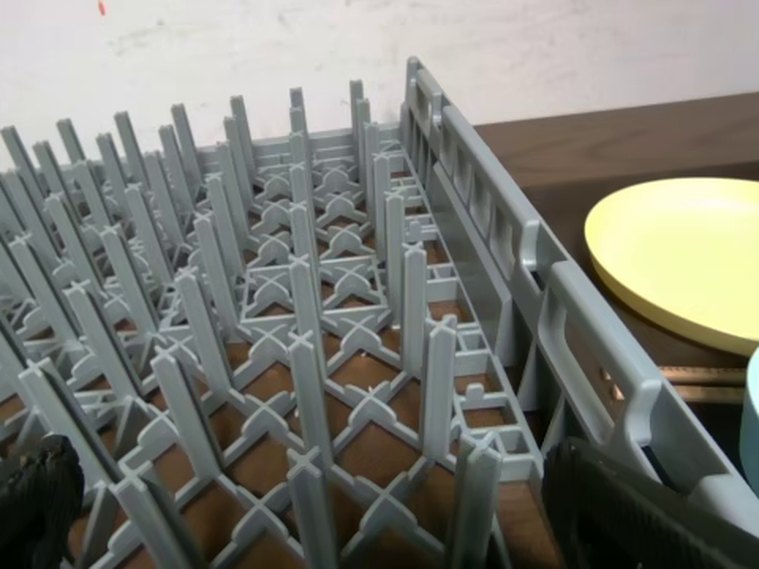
### Left or right: which way must the jaws travel to line up with the yellow plate at (712, 252)?
Right

### What is the projected distance from the fingertips to the yellow plate at (712, 252) along the approach direction? [millimetres]
249mm

